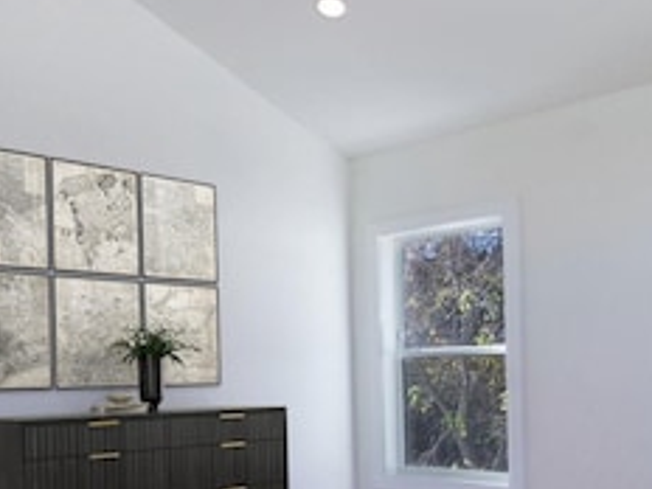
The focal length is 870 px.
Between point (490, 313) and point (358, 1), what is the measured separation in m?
1.97

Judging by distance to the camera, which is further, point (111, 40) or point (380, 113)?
point (380, 113)

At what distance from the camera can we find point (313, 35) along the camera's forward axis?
4784 millimetres

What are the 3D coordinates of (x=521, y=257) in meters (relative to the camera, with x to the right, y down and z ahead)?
(1.03, 0.10, 5.26)

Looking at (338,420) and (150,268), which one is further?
(338,420)

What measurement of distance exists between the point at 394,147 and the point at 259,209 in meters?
1.04

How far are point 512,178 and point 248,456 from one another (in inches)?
87.6

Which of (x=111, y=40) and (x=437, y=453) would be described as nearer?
(x=111, y=40)

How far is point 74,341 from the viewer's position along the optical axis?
4.08 meters

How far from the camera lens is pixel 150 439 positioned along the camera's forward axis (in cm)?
380

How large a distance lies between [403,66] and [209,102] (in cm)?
105

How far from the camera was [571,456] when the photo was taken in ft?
16.2

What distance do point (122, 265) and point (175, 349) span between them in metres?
0.54

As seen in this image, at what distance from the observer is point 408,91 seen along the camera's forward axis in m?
5.19

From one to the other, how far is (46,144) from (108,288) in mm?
761

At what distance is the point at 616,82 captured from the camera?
4.97 m

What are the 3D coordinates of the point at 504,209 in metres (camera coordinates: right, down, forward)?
(0.95, -0.17, 5.35)

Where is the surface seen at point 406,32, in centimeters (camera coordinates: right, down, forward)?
(34, -101, 467)

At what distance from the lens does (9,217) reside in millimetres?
3894

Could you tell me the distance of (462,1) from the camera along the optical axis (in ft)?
14.4

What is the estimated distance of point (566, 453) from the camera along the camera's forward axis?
4952 millimetres
